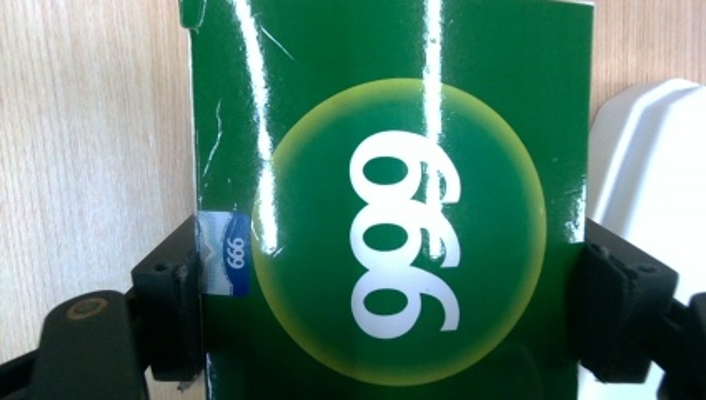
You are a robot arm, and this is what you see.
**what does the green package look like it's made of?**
Glossy printed cardboard

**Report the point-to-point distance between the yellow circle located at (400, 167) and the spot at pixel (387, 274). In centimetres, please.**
2 cm.

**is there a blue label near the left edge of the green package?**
Yes, there's a small blue label by its left edge.

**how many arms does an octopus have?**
An octopus has eight arms.

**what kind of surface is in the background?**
It's a light wood-grain surface, like a tabletop.

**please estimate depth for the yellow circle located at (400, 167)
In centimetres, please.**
7 cm.

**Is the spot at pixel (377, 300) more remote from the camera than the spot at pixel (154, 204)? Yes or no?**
No.

